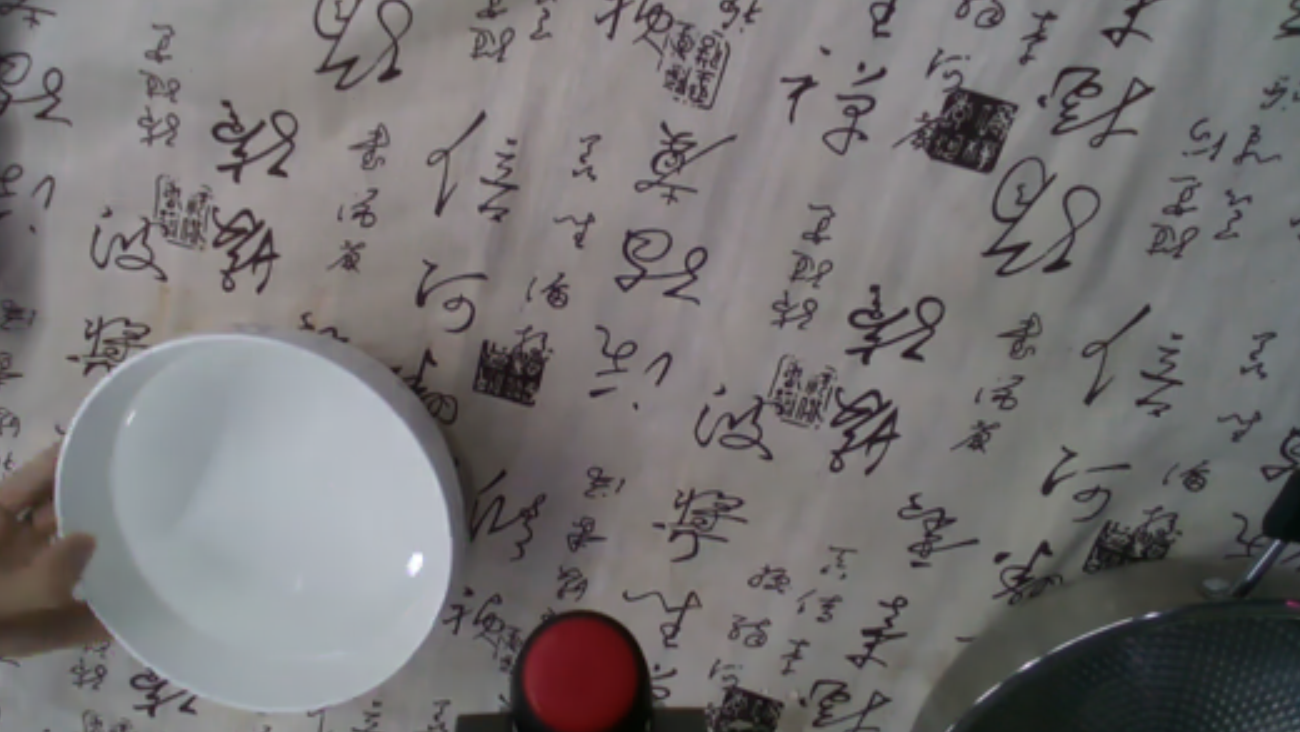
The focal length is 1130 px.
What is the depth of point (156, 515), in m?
0.554
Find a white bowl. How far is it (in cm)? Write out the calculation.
Pixel: (256, 485)
Opposite edges: (61, 523), (458, 523)
Span in pixels = 458 − 61 = 397 px
Actual span ≈ 18.5 cm
Depth = focal length × actual span / span in pixels = 1130 × 18.5 / 397 = 52.7 cm
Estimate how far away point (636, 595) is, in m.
0.574
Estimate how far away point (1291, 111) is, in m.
0.462
